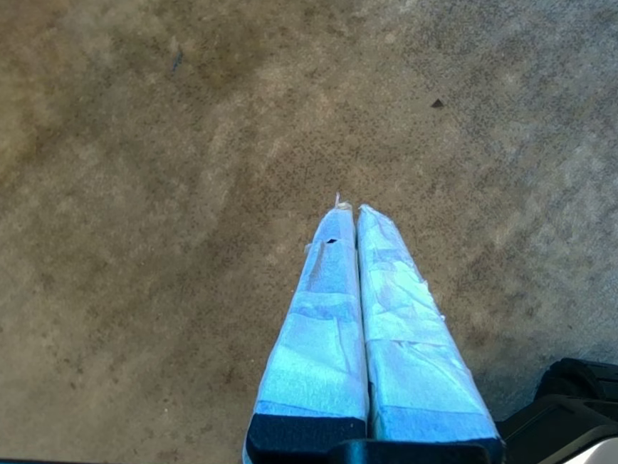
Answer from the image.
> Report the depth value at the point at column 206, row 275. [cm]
Seen from the camera, the point at column 206, row 275 lies at a depth of 57.0 cm.
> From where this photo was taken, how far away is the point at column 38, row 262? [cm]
From where the picture was taken, the point at column 38, row 262 is about 56.5 cm away.
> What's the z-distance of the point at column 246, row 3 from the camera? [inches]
The point at column 246, row 3 is at a depth of 22.1 in.
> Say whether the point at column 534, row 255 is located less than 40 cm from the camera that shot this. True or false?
false
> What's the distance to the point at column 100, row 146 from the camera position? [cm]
Seen from the camera, the point at column 100, row 146 lies at a depth of 56.2 cm.
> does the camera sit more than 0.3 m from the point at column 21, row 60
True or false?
true
